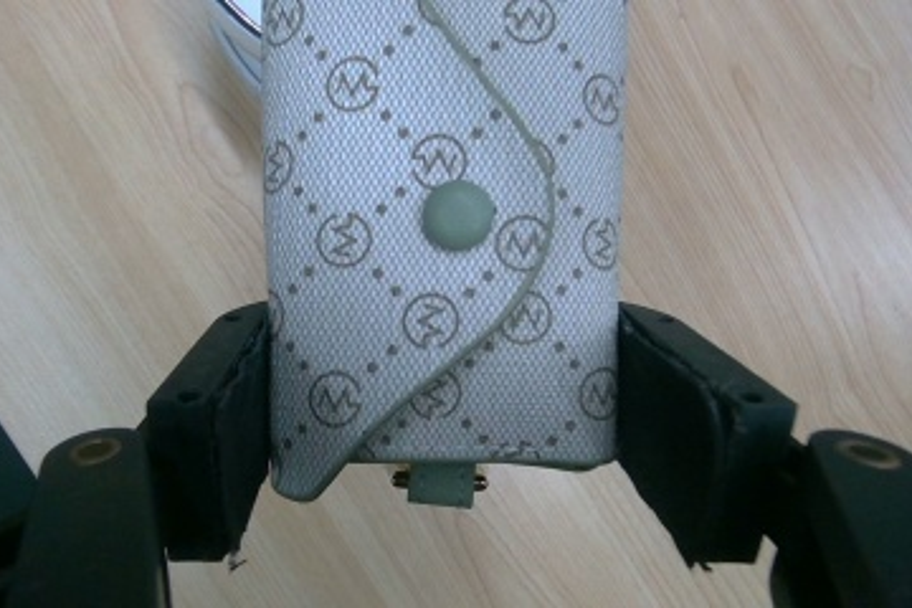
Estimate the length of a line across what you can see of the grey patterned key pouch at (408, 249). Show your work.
True size ~ 5.4 cm
Opposite edges: (269, 249), (616, 249)
Size in pixels = 616 - 269 = 347 px
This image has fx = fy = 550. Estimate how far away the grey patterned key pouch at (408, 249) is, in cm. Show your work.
Depth = focal length * true size / size in pixels = 550 * 5.4 / 347 = 8.6 cm
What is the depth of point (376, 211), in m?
0.082
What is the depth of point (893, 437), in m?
0.265
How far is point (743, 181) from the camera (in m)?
0.260
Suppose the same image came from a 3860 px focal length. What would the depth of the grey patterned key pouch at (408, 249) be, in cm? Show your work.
Depth = focal length * true size / size in pixels = 3860 * 5.4 / 347 = 60.1 cm
